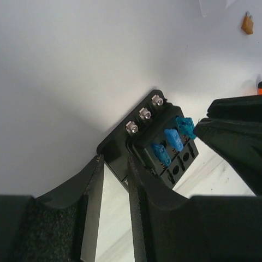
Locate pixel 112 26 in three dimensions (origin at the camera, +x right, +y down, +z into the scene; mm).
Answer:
(-12, -67, 136)

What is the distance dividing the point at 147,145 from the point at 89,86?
57 millimetres

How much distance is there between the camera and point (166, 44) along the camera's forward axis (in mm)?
170

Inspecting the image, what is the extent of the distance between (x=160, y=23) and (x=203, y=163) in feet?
0.516

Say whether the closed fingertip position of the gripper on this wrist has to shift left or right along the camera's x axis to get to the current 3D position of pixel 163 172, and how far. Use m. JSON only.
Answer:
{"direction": "right", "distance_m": 0.042}

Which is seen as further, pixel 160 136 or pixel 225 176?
pixel 225 176

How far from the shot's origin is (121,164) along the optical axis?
0.160 m

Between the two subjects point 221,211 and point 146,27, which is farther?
point 146,27

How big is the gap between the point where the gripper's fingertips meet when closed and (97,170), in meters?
0.030

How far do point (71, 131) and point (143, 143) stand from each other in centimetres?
5.1

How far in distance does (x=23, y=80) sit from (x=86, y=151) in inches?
2.35

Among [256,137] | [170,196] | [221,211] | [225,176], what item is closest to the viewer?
[221,211]

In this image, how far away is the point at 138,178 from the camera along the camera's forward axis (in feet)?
0.330

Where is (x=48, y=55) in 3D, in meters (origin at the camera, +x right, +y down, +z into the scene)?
(-0.045, -0.042, 0.114)

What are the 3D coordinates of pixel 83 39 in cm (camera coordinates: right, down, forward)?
(-2.8, -5.4, 12.5)

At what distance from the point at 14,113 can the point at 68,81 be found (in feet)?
0.116

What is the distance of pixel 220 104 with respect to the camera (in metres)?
0.142

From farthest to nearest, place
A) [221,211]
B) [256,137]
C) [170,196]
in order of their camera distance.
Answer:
[256,137]
[170,196]
[221,211]

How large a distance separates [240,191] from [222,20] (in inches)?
9.69

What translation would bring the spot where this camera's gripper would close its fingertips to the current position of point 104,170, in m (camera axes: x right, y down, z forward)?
(-0.002, 0.011, 0.008)

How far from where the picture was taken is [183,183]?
0.755ft

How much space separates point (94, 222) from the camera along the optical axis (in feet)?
0.376

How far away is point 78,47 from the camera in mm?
124

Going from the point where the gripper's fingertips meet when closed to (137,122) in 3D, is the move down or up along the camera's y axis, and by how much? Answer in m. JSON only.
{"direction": "up", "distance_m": 0.025}

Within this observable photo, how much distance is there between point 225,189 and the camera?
30.0 centimetres

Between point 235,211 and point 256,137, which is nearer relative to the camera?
point 235,211

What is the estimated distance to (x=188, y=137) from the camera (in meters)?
0.182
